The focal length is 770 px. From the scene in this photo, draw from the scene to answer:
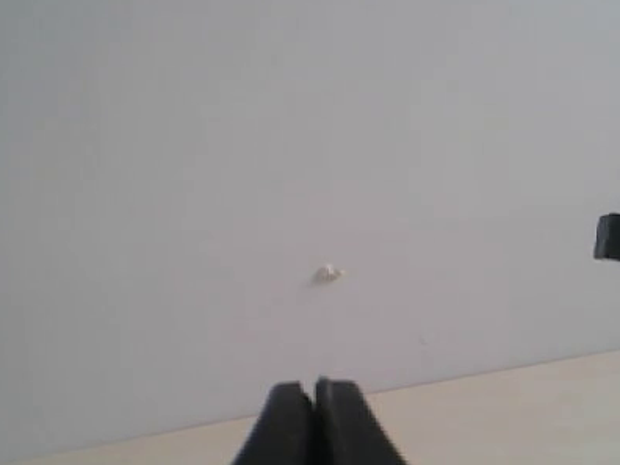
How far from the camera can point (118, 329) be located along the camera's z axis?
754 mm

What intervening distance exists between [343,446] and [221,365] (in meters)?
0.703

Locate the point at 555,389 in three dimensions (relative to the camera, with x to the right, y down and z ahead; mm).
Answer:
(245, 157, 777)

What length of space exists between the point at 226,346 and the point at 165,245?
0.124 meters

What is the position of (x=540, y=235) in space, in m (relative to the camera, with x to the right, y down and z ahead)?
(0.238, 0.003, 0.797)

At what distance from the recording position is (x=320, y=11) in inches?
27.43

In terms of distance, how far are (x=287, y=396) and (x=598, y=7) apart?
0.723 m

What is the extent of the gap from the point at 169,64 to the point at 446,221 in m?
0.310

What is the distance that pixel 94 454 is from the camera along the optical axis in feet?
2.496

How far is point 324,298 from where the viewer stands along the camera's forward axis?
30.68 inches

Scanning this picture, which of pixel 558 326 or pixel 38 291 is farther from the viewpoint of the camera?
pixel 558 326

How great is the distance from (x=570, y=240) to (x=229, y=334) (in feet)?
1.198

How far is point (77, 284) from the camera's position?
734 mm

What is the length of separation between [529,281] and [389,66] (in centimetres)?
27.3

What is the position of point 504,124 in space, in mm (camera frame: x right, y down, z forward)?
(191, -106, 756)

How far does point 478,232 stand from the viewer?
785 millimetres

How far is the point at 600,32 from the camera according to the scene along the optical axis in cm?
74.4

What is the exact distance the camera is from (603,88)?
0.761 m

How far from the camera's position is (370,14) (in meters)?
0.705

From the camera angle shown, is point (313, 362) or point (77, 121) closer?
point (77, 121)
